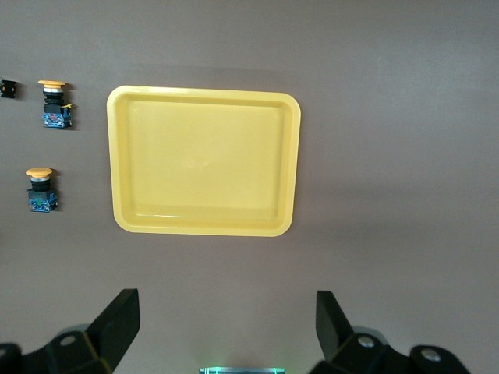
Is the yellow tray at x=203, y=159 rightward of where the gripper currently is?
Nope.
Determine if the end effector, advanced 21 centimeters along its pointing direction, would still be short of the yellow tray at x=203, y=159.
Yep.
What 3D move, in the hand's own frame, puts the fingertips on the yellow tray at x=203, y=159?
7.5 centimeters left, then 6.7 centimeters up, then 41.6 centimeters forward.
